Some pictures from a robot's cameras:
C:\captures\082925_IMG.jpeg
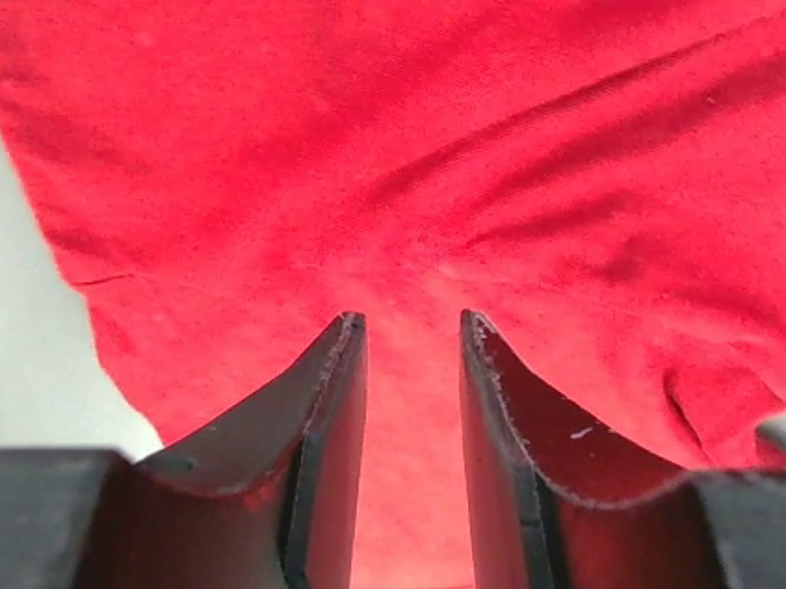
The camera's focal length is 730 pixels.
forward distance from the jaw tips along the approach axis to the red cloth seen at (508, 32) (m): 0.055
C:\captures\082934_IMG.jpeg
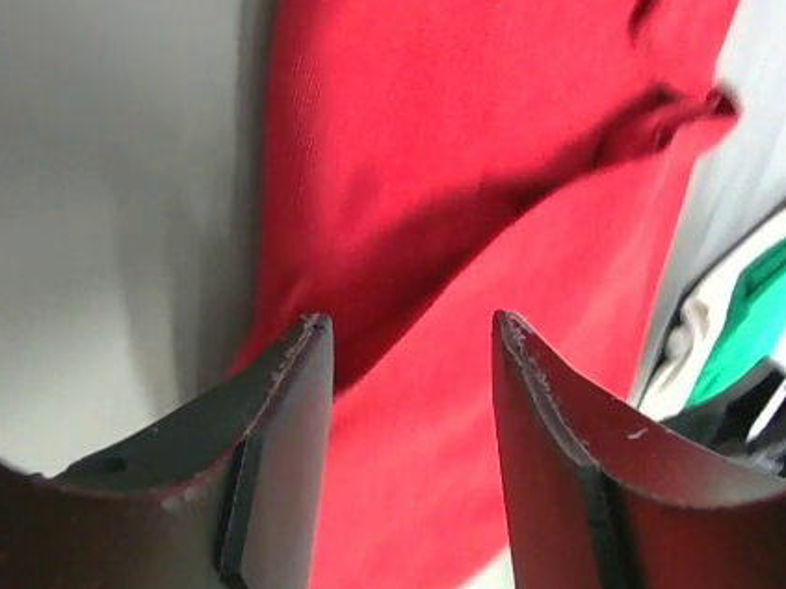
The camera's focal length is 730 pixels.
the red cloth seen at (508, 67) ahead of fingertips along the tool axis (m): 0.077
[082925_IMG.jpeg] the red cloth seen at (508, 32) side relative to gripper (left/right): right
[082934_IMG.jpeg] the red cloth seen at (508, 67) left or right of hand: right
